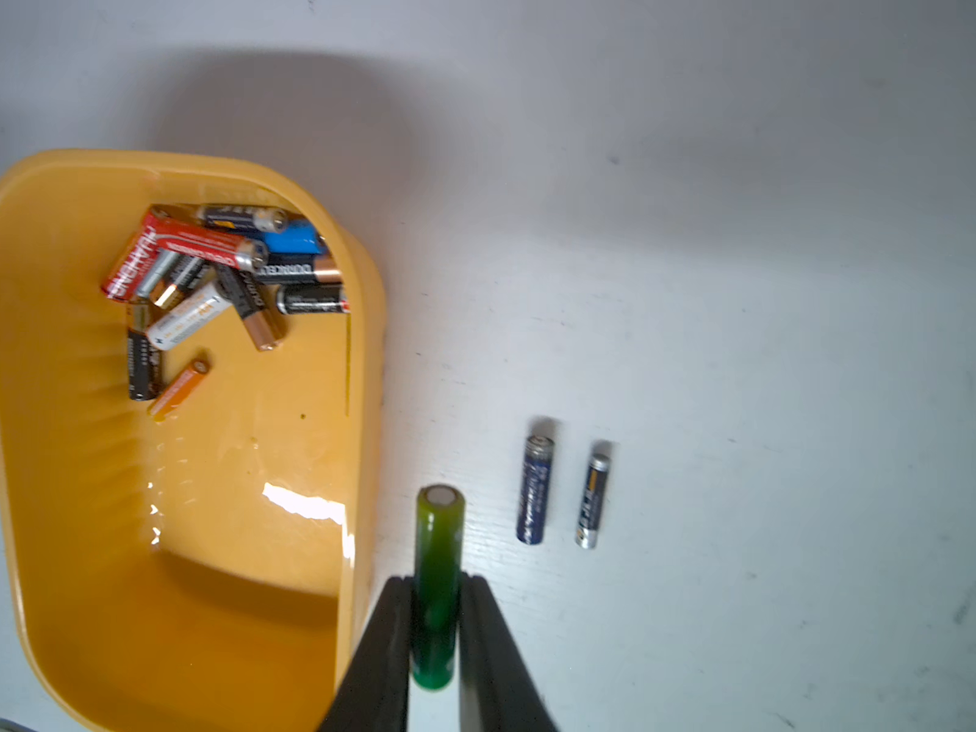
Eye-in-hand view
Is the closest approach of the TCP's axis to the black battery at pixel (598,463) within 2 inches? No.
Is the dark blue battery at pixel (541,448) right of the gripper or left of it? Right.
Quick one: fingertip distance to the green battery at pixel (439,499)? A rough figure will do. Approx. 1 inch.
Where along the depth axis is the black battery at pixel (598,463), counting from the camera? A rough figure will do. Approx. 7 inches.
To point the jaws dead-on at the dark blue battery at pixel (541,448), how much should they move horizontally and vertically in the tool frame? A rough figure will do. Move the gripper 2 inches to the right and 1 inch down.
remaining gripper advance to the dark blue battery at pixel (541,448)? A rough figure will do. Approx. 3 inches.
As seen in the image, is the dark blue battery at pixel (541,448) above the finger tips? Yes.
